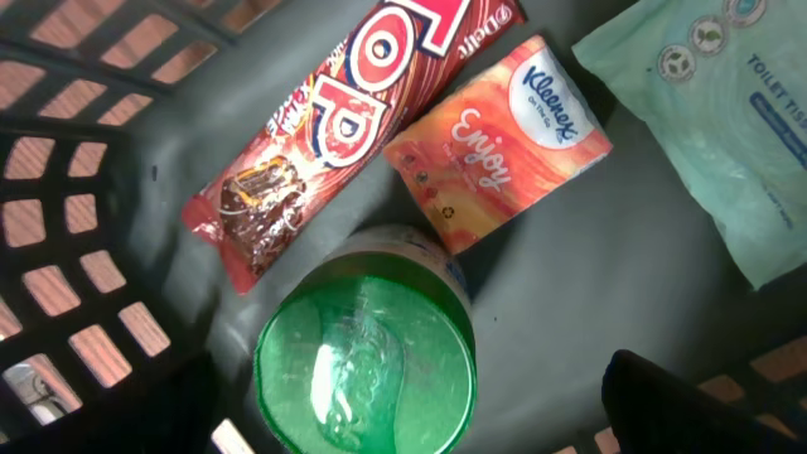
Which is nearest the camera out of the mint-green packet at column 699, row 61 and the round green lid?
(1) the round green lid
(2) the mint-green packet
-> (1)
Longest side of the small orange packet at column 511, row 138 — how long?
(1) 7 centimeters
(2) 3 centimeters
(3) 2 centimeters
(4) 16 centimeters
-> (1)
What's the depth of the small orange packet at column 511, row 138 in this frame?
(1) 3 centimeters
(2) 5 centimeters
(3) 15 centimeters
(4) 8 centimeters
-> (3)
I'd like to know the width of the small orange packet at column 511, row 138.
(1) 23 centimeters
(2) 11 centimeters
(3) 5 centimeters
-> (3)
